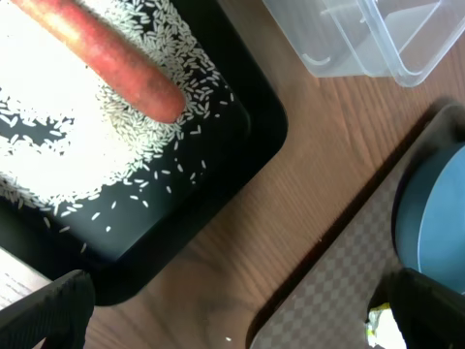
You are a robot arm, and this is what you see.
Question: If I poke the pale blue bowl at pixel (456, 198) on its left side, will it slide toward the centre of the photo?
[A] no [B] yes
Answer: A

Question: In a per-half count of items, which half's total, right or left, does the carrot not add to?
[A] left [B] right
Answer: B

Question: If the image were rotated by two quarter turns, would the black tray at pixel (125, 258) sit on the right or left?
[A] left [B] right
Answer: B

